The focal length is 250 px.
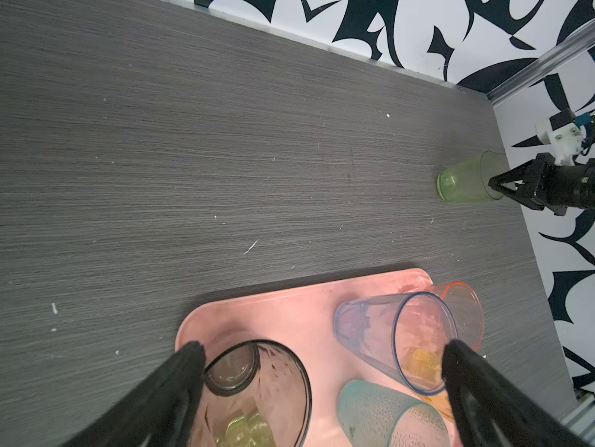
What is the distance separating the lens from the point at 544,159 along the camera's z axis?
1.085 ft

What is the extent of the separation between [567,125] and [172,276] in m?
0.574

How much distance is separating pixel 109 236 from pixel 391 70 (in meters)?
0.551

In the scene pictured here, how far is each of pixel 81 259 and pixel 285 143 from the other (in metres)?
0.268

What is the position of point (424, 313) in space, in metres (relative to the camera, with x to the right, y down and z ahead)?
(0.128, 0.084, 0.242)

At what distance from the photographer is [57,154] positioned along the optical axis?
0.932 feet

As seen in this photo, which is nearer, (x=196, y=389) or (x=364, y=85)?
(x=196, y=389)

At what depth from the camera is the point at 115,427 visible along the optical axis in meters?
0.064

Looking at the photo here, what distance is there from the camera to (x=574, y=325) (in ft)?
1.773

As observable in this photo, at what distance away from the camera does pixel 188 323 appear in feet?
0.946

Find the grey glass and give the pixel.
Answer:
(256,387)

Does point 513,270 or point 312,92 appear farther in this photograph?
point 513,270

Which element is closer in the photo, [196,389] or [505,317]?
[196,389]

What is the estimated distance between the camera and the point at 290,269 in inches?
13.50

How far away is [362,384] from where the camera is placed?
31.2 centimetres

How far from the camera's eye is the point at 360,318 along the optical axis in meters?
0.272

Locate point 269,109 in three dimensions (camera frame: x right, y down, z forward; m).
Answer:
(-0.041, -0.164, 0.382)

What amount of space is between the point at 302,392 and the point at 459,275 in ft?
1.311
